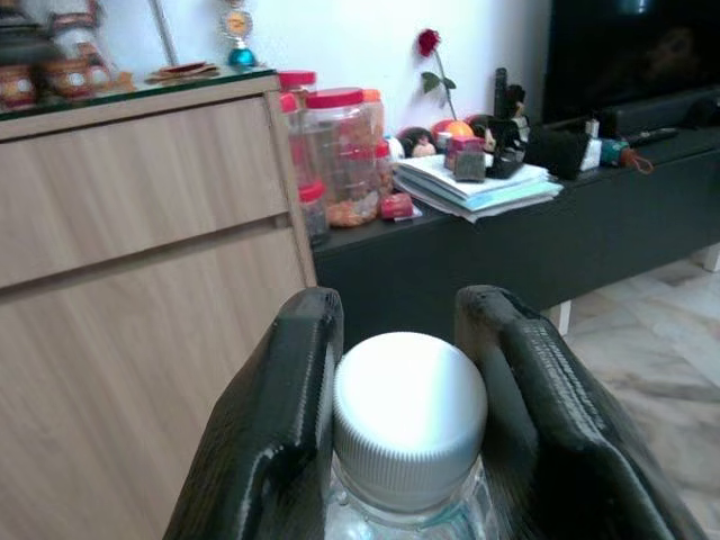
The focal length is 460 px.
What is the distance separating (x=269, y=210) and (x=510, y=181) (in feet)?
1.720

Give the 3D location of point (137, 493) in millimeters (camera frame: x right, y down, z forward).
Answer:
(-333, 334, 670)

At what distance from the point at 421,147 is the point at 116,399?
837 mm

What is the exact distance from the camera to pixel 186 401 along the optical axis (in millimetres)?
639

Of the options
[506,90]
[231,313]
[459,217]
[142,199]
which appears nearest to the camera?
[142,199]

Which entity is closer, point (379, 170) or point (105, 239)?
point (105, 239)

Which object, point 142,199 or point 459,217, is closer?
point 142,199

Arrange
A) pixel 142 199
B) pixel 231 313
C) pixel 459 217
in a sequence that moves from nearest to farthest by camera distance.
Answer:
pixel 142 199
pixel 231 313
pixel 459 217

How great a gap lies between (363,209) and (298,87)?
0.906 feet

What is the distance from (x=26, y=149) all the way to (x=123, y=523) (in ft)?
1.815

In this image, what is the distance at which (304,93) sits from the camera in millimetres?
906

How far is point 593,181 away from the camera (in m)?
0.992

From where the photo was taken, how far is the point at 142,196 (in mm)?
508

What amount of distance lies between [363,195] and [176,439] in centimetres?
53.8

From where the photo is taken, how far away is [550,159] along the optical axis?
102.0 cm

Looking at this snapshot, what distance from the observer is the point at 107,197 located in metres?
0.495

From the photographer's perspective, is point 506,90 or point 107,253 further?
point 506,90

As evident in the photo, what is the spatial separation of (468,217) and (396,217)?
0.138 metres

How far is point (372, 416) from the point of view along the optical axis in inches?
2.89

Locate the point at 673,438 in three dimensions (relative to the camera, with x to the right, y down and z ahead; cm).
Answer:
(67.8, 37.7, 100.2)

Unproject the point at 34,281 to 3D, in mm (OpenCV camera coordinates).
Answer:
(-364, 17, 503)

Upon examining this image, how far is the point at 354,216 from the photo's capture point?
2.928ft

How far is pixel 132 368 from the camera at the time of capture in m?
0.589
